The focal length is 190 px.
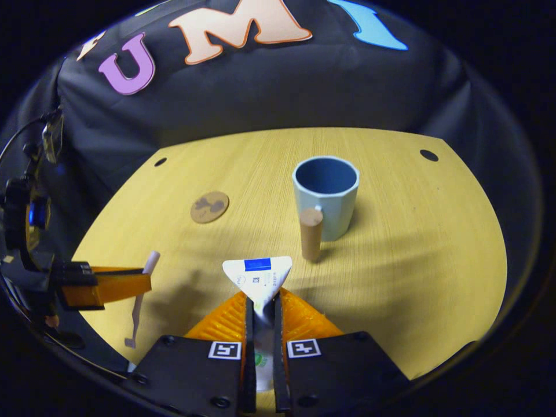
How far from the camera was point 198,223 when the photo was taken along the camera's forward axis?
325mm

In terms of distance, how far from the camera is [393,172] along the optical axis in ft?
1.072

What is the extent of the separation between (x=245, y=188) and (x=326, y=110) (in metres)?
0.354

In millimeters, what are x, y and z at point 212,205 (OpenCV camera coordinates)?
(-128, -6, 348)

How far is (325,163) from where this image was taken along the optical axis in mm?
234

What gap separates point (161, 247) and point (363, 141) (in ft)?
1.788

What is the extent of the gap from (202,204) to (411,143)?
569 millimetres

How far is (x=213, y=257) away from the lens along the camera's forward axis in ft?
0.879

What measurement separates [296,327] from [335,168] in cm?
21.2

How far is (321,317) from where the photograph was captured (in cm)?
9.4

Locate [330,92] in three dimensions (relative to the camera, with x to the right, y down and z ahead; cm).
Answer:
(15.1, -35.6, 40.2)

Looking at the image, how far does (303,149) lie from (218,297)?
0.404 metres

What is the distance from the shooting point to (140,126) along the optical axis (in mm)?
475

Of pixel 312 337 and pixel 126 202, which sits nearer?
pixel 312 337

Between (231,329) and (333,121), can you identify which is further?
(333,121)

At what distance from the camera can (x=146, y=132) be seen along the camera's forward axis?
0.509 metres

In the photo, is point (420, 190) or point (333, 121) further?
point (333, 121)

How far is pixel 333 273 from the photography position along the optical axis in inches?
8.65

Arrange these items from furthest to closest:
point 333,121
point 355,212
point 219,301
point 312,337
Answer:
point 333,121 > point 355,212 > point 219,301 > point 312,337

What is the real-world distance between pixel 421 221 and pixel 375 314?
0.591 feet

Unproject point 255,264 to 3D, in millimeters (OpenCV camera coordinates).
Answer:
(-16, 48, 134)

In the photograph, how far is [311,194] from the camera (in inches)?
7.49

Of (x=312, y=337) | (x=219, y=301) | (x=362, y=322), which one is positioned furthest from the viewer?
(x=219, y=301)
